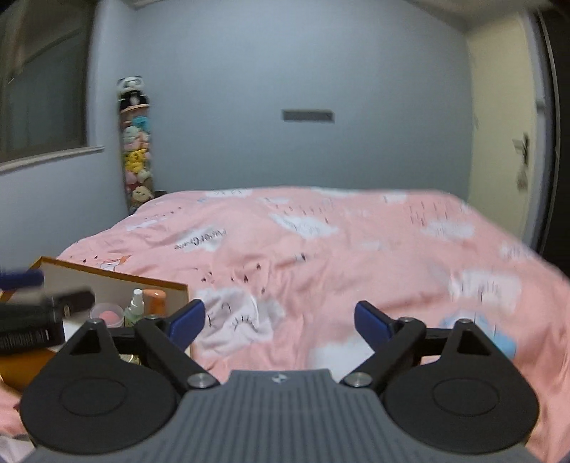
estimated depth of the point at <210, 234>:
30.3 in.
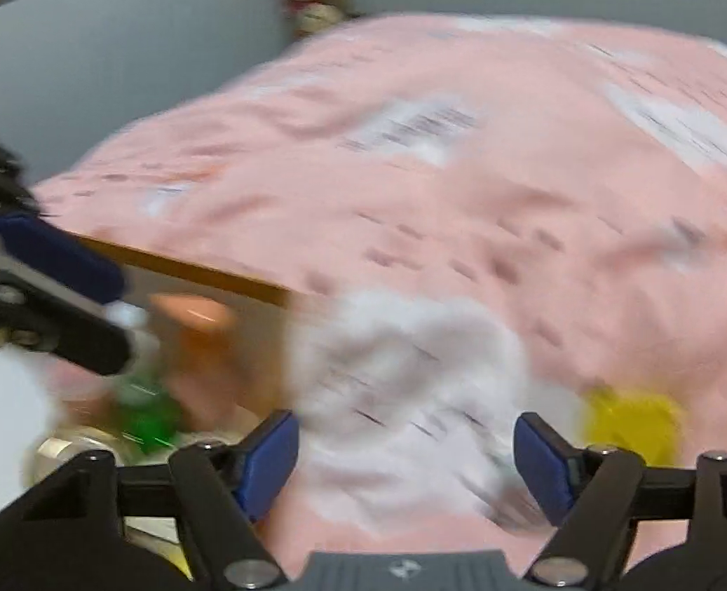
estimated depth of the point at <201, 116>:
28.2 in.
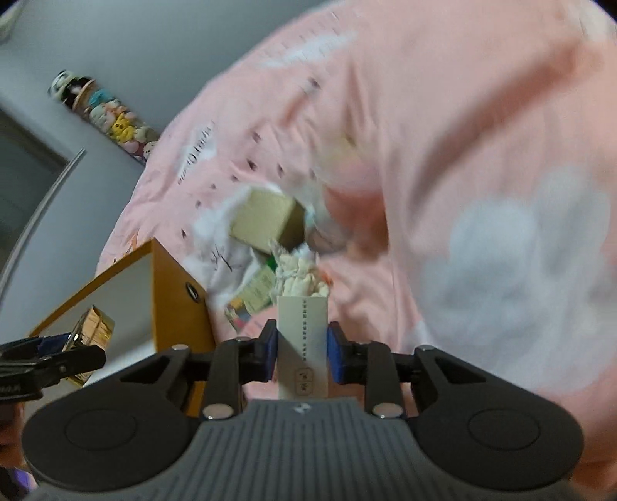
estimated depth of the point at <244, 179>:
14.3 in.
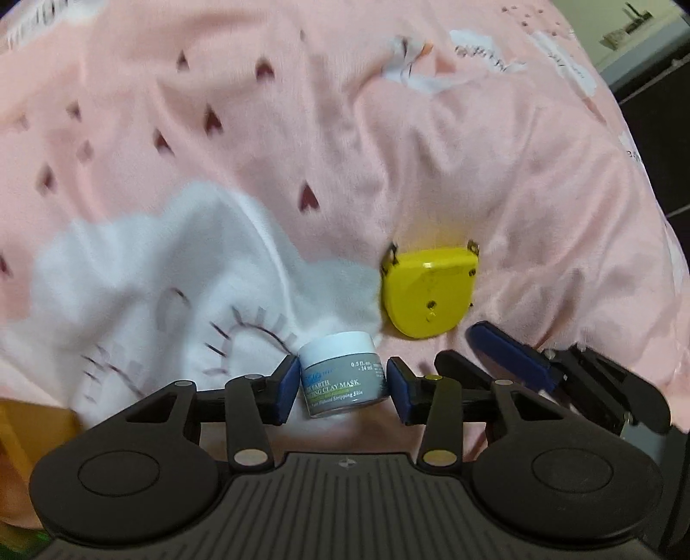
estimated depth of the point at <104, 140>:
4.5 in.
